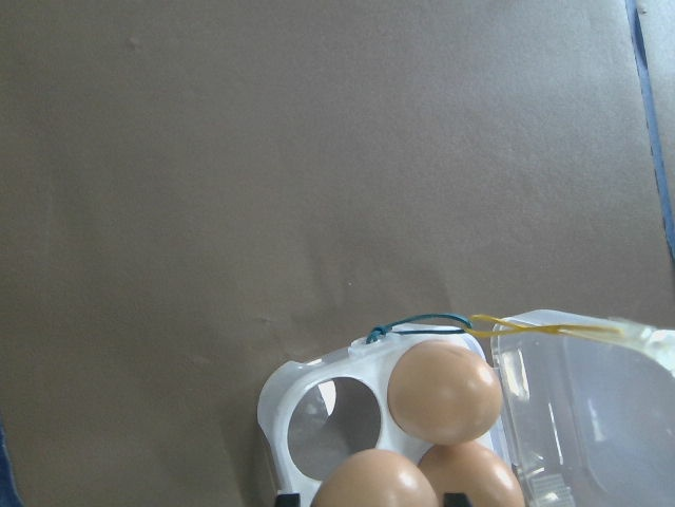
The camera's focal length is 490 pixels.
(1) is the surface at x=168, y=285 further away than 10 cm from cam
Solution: yep
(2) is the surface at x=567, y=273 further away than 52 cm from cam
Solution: nope
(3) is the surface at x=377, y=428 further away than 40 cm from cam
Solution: nope
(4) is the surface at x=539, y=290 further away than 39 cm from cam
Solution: nope
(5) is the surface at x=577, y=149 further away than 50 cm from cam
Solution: nope
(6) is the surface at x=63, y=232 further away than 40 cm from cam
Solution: nope
